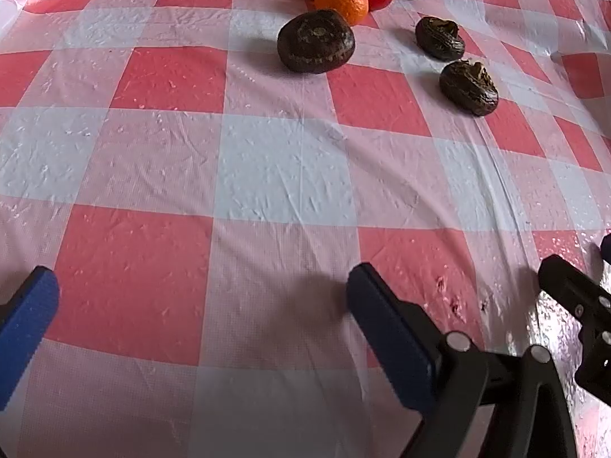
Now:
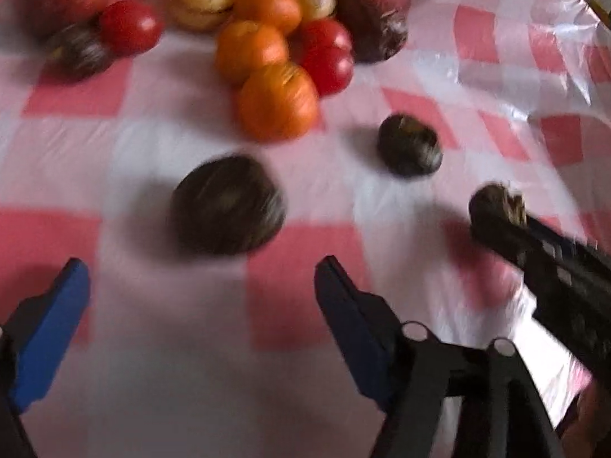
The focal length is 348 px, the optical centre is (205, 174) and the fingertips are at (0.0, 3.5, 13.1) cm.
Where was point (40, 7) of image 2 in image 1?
out of view
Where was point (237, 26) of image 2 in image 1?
out of view
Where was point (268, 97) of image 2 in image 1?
out of view
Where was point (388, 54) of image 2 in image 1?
out of view
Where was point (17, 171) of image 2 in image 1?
[159, 30]
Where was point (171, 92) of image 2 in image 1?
out of view
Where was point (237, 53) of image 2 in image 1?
out of view
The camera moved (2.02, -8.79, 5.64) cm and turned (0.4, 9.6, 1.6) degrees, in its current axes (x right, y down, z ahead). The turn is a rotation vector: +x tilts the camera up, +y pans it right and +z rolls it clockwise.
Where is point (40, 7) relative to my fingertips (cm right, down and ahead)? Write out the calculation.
In image 1: out of view, so can't triangulate
Estimated depth ≈ 17.0 cm
Right of the camera ≈ -9.7 cm
Down from the camera ≈ -9.8 cm
From the fingertips = (right, down, depth) - fingertips = (-9.7, -9.8, 17.0) - (0.0, 3.5, 13.1) = (-9.7, -13.3, 3.9) cm
Would the fingertips close on that exact spot? no
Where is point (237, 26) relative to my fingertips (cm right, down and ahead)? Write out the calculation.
In image 1: out of view, so can't triangulate
Estimated depth ≈ 18.0 cm
Right of the camera ≈ 1.8 cm
Down from the camera ≈ -8.2 cm
From the fingertips = (right, down, depth) - fingertips = (1.8, -8.2, 18.0) - (0.0, 3.5, 13.1) = (1.8, -11.7, 4.9) cm
Would the fingertips close on that exact spot? no
